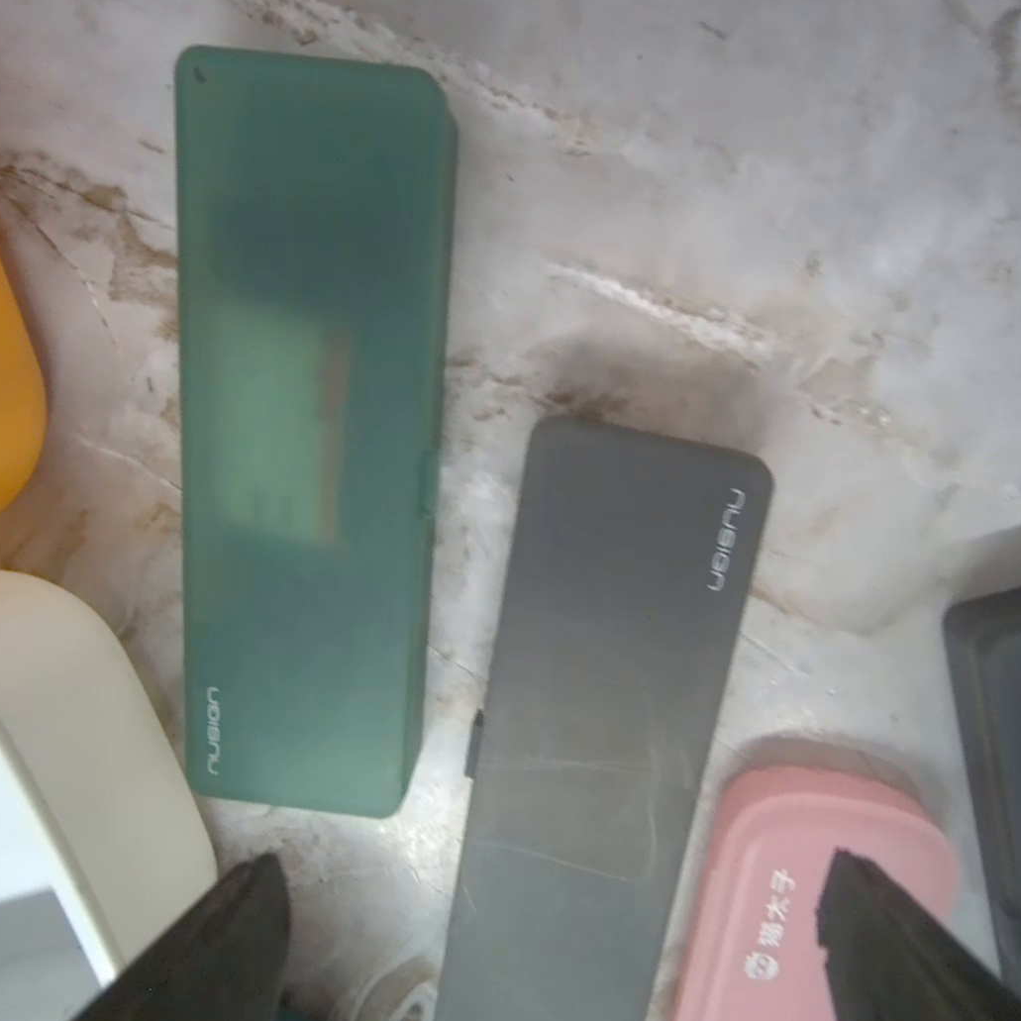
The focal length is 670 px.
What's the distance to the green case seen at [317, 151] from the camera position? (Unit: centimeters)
17.2
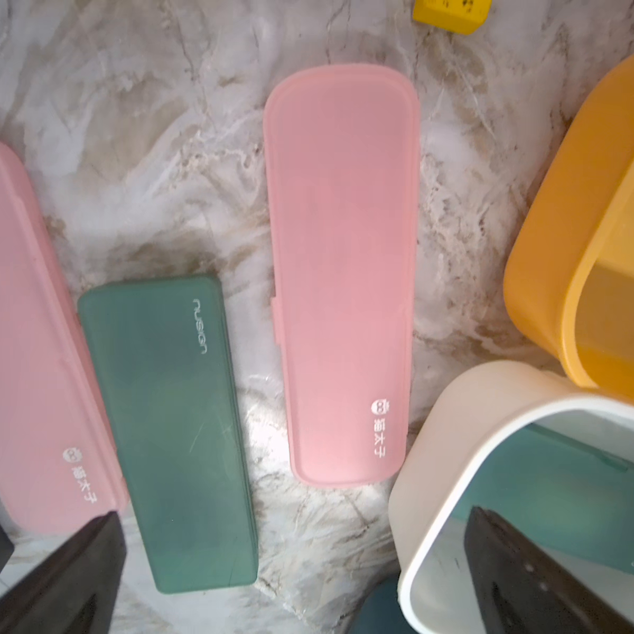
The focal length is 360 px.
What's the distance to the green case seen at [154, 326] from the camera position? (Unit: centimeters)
17.9
